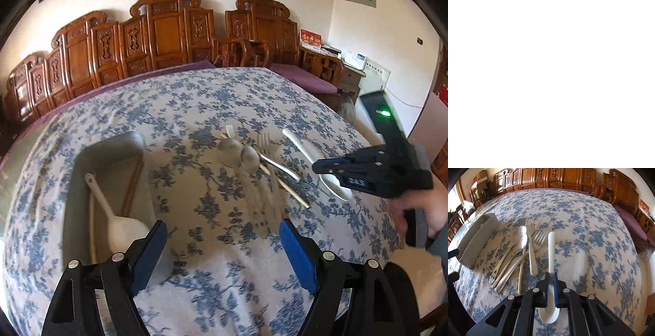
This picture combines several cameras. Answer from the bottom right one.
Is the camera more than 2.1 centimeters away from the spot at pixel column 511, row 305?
yes

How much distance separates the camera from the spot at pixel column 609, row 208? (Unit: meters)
0.318 meters

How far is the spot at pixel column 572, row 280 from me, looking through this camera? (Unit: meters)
0.139 meters

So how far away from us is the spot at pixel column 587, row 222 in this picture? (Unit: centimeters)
22.6 centimeters

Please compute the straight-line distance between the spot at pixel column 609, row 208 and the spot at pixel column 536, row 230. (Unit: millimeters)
459 millimeters

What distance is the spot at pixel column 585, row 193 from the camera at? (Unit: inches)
29.0 inches

